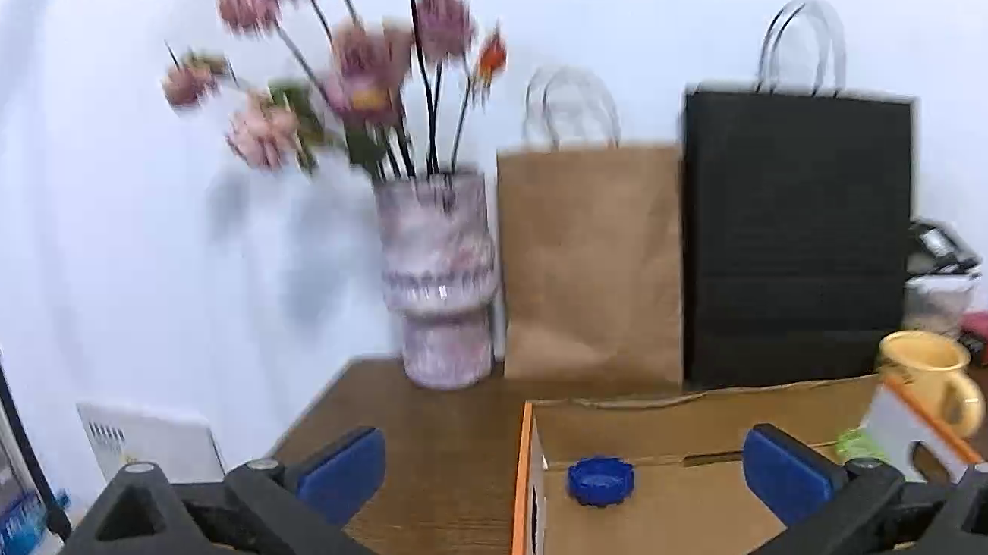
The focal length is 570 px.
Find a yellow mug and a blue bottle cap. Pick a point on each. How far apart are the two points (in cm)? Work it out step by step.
Yellow mug: at (933, 380), depth: about 45.1 cm
Blue bottle cap: at (601, 481), depth: about 42.5 cm
Offset across the image: about 32.7 cm
Depth offset = 45.1 - 42.5 = 2.6 cm
Straight-line distance = sqrt(offset across the image^2 + depth offset^2) = sqrt(32.7^2 + 2.6^2) = 32.8 cm
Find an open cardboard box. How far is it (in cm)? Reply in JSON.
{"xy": [645, 536], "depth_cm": 39.1}
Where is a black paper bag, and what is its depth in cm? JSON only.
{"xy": [797, 240], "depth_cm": 55.6}
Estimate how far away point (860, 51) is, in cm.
58.4
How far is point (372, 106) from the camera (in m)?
0.457
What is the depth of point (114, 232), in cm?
72.9
